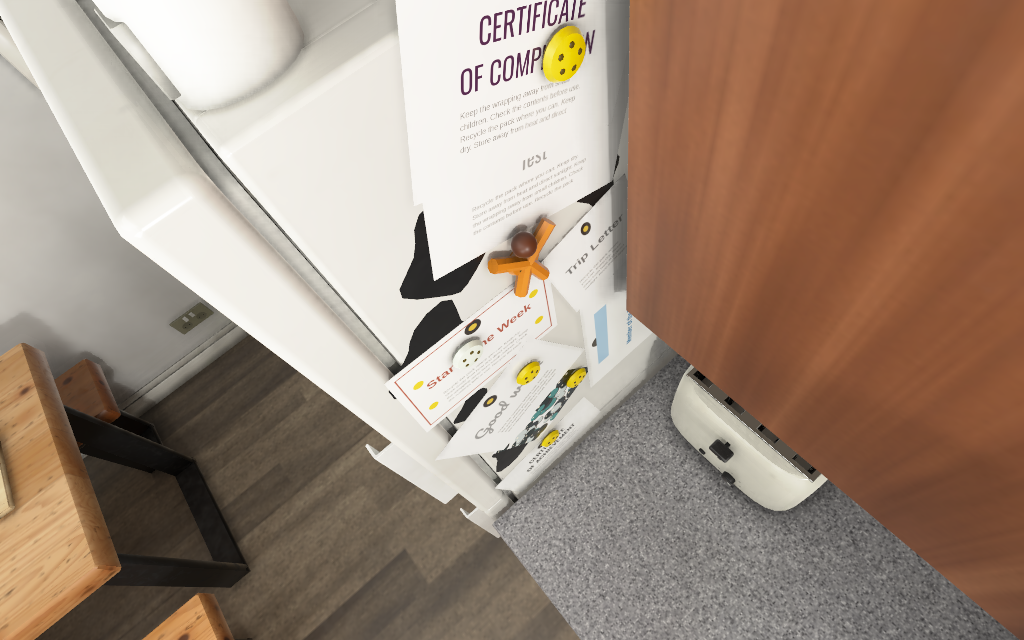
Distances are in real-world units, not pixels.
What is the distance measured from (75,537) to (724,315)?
1.567 meters

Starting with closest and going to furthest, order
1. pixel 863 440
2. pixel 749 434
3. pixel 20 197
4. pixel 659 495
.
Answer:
pixel 863 440 → pixel 749 434 → pixel 659 495 → pixel 20 197

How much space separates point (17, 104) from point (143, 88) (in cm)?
162.7

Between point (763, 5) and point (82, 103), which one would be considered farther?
point (82, 103)

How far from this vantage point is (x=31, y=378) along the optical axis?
5.140 ft

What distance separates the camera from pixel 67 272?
5.967 feet

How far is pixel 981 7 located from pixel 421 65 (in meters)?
0.256

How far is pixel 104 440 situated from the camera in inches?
73.06

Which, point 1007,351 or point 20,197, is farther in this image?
point 20,197

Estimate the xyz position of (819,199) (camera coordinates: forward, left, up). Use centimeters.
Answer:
(32.7, -18.4, 7.2)

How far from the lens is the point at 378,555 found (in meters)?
1.915

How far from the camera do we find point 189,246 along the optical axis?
29.6cm

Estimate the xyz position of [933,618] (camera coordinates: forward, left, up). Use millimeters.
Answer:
(837, -645, -457)

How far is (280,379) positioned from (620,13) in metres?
2.262

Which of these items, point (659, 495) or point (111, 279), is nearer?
point (659, 495)

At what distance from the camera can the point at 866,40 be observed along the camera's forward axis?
246 millimetres

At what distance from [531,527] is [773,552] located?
16.21 inches

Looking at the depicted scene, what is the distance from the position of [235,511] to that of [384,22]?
87.57 inches

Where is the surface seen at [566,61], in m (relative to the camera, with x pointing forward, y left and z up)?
(0.373, -0.037, 0.176)

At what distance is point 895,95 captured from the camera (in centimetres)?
25.2

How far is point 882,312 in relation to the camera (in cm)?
34.7

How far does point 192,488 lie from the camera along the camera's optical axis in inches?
83.83

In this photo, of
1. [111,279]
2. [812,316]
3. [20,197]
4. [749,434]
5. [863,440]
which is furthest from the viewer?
[111,279]
